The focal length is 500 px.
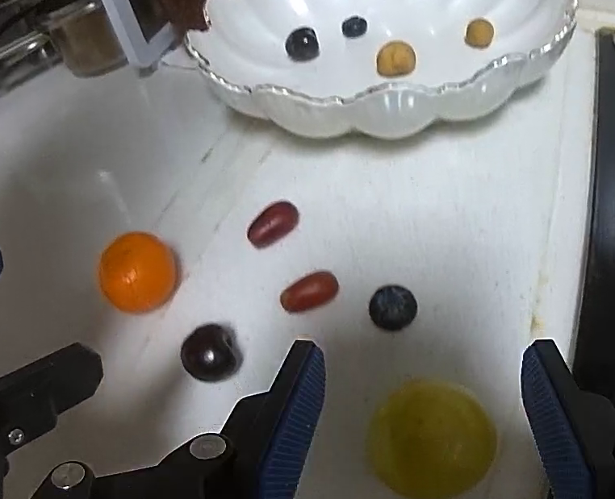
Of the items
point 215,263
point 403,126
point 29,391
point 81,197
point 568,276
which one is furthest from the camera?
point 81,197

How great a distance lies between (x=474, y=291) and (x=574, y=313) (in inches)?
1.95

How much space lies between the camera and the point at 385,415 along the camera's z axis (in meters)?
0.170

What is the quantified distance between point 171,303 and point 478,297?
16.7cm

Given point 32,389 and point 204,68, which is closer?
point 32,389

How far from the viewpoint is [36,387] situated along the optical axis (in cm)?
12.3

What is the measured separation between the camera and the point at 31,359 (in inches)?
11.03

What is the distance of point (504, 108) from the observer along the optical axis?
1.002ft

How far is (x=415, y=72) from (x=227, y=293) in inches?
8.20

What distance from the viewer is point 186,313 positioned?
0.270m

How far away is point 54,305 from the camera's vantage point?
0.994 ft

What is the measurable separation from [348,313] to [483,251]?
0.249 ft

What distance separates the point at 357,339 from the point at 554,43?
0.195 meters

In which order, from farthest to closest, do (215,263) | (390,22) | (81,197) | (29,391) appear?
(390,22), (81,197), (215,263), (29,391)

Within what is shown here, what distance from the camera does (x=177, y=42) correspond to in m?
0.486

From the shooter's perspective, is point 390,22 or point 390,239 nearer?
point 390,239

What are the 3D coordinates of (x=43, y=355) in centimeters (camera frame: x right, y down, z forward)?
(-17.0, 6.7, 28.0)

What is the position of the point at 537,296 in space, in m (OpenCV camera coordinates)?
(0.108, 0.024, 0.218)

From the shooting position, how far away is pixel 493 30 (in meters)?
0.331

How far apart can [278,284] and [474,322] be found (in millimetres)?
104

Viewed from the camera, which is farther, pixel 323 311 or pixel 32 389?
pixel 323 311

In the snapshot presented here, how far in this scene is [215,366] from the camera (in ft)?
0.735

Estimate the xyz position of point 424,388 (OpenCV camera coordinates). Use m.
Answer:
(0.040, 0.050, 0.168)
